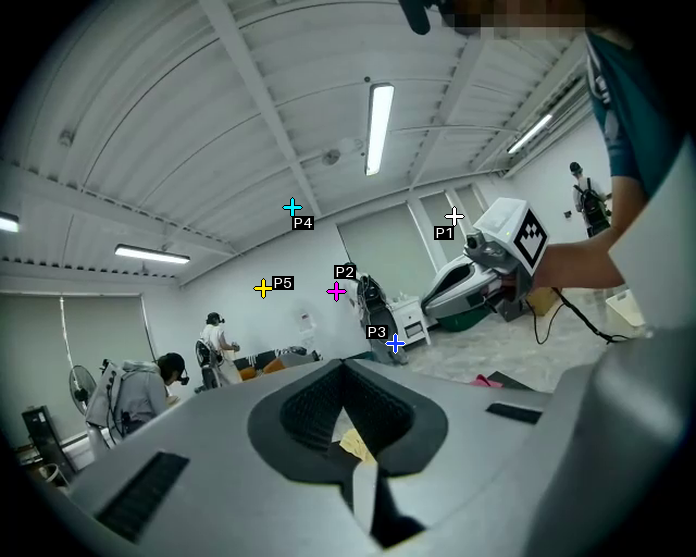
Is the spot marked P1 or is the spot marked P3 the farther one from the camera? The spot marked P1.
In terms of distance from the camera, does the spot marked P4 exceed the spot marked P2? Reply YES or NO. NO.
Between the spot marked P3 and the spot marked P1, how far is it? Around 3.18 meters.
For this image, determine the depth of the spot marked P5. Around 3.18 meters.
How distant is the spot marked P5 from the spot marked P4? Around 1.71 meters.
